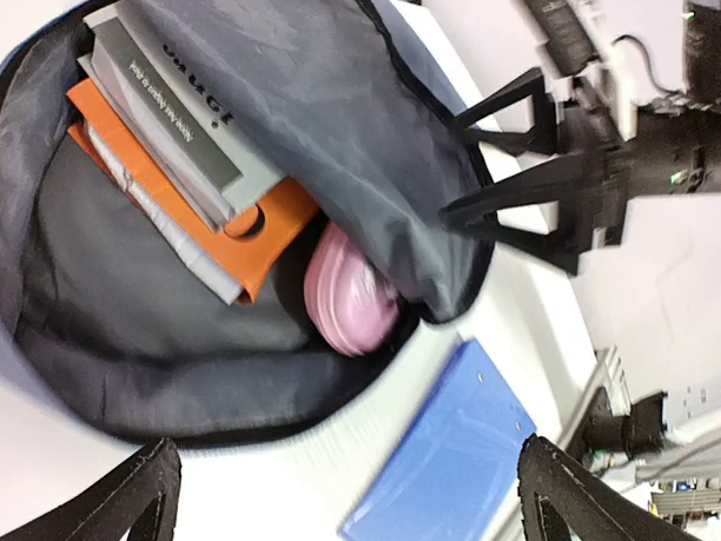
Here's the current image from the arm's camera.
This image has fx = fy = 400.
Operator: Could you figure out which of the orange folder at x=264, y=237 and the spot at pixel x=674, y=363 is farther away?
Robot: In this photo, of the orange folder at x=264, y=237 and the spot at pixel x=674, y=363, the more distant one is the spot at pixel x=674, y=363.
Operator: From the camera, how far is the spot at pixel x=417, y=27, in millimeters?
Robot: The spot at pixel x=417, y=27 lies at roughly 565 millimeters from the camera.
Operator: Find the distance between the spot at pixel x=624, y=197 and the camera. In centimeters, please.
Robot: Along the camera's viewing axis, the spot at pixel x=624, y=197 is 17.4 centimeters out.
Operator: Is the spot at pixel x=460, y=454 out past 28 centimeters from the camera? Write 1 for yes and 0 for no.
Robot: 1
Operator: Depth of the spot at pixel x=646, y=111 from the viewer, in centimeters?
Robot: The spot at pixel x=646, y=111 appears at a camera distance of 17.8 centimeters.
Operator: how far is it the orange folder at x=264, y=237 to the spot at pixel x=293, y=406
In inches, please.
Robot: The orange folder at x=264, y=237 and the spot at pixel x=293, y=406 sit about 4.2 inches from each other.
